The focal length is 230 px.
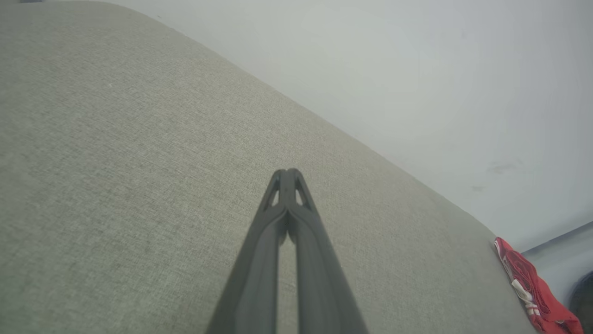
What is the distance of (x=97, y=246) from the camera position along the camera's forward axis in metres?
0.143

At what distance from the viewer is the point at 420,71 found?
589mm

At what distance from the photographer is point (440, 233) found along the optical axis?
383 mm

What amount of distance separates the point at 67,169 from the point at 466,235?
604 millimetres

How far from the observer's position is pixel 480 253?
0.421 m

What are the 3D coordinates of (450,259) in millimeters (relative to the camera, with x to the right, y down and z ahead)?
(240, 157, 345)

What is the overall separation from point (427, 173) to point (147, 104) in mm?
817

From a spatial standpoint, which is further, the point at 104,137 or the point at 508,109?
the point at 508,109

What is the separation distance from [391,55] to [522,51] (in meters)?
0.322

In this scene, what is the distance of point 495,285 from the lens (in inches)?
14.80

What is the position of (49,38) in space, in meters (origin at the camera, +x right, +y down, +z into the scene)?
(-0.277, -0.135, 0.235)

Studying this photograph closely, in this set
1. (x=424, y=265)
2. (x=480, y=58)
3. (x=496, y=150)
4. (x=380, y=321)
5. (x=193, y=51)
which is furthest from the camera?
(x=496, y=150)

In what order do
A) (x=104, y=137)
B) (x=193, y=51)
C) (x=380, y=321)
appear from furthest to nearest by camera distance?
(x=193, y=51) → (x=380, y=321) → (x=104, y=137)

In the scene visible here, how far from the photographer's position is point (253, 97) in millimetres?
369

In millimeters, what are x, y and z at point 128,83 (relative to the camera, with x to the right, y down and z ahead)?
(-185, -83, 244)

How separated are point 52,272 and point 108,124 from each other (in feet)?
0.411

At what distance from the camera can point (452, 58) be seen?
562 millimetres

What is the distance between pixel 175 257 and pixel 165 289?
0.068 feet

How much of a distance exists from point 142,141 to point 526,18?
80.1 cm

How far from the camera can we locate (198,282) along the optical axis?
0.530ft

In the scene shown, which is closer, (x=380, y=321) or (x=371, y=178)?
(x=380, y=321)

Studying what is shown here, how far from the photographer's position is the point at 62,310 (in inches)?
4.70

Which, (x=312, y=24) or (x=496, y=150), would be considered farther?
(x=496, y=150)
